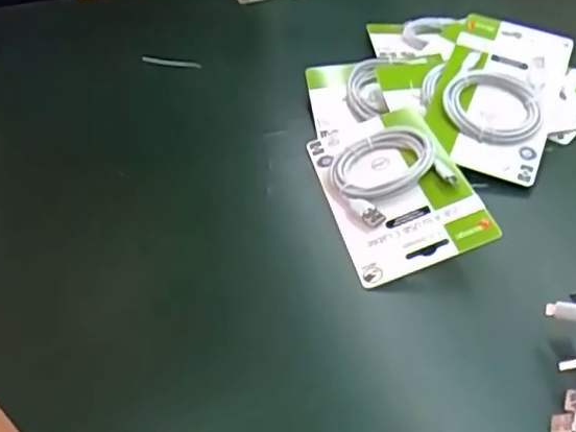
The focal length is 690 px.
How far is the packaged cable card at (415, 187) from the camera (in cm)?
53.3
